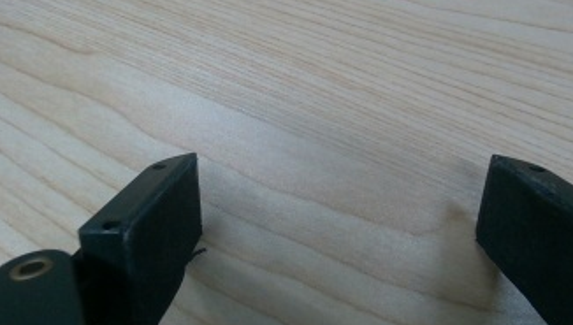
Input: Is it the point at column 377, row 308 or the point at column 87, row 246 that's farther from the camera?
Output: The point at column 377, row 308.
Input: Depth to the point at column 326, row 53, please. I need it in centimeters.
Output: 13.4cm.
Input: What's the z-distance of the point at column 543, row 195 from the camera, in centimeters?
Output: 6.8cm.
Input: Depth-wise, which is further back, the point at column 210, row 260 or the point at column 408, row 72?
Output: The point at column 408, row 72.
Input: what depth is the point at column 403, row 78 at
I need it in centimeters.
Output: 12.8cm.
Input: Measure how far the point at column 210, row 260 and the point at column 408, row 72 are from each other. I need it in centimeters.
Output: 8.8cm.
